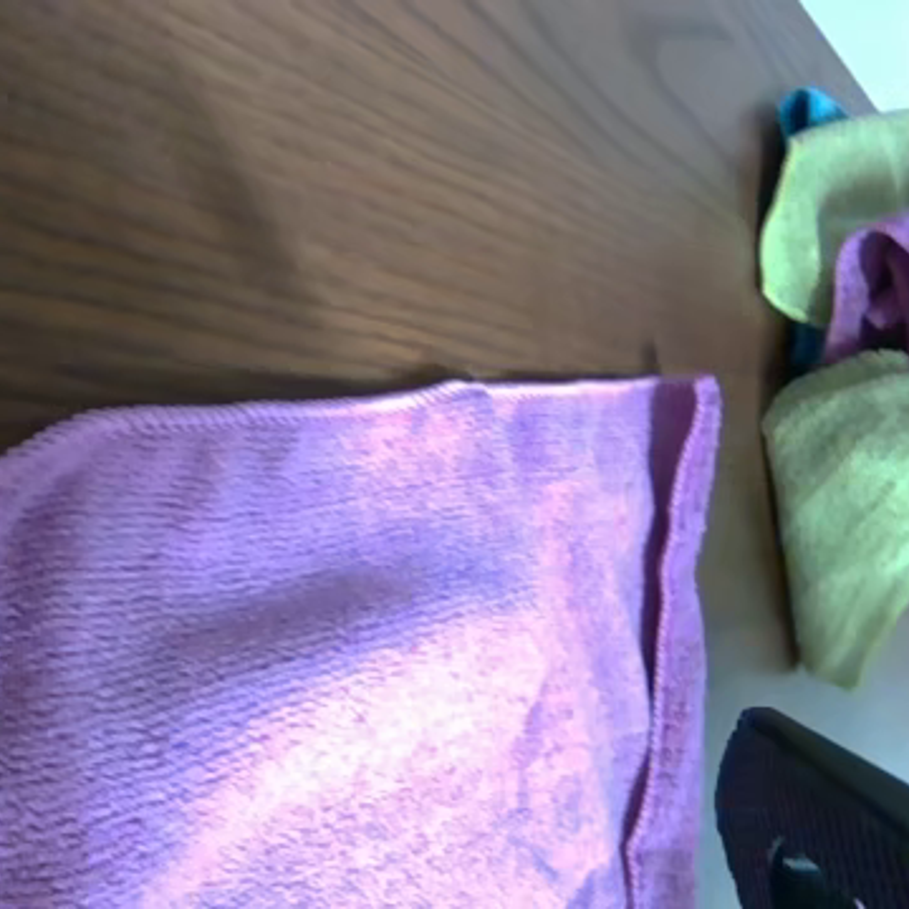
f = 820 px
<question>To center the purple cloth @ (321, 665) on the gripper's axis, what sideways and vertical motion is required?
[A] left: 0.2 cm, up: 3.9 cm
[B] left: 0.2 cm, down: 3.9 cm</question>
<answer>[B]</answer>
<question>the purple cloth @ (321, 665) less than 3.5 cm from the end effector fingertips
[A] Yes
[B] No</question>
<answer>[B]</answer>
